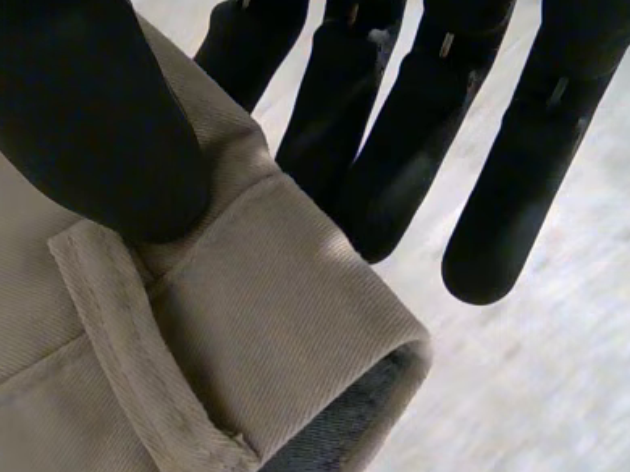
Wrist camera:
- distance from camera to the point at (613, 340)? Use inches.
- 24.8 inches
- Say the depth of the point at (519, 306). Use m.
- 0.642 meters
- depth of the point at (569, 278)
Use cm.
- 66.4 centimeters
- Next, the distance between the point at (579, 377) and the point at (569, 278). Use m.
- 0.109 meters
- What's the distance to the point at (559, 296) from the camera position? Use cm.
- 65.1 centimeters
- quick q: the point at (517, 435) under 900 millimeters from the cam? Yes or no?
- Yes
